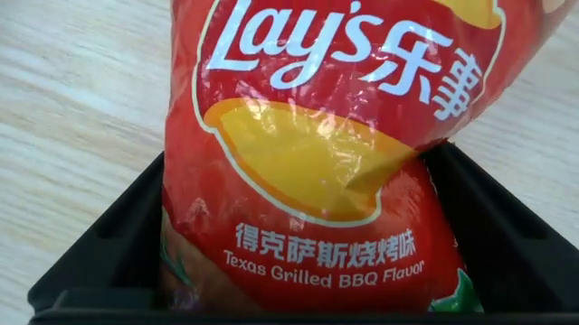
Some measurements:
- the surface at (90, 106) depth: 16 centimeters
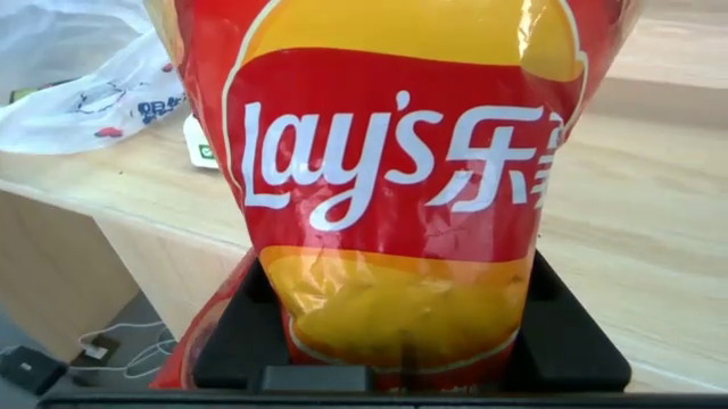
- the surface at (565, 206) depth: 37 centimeters
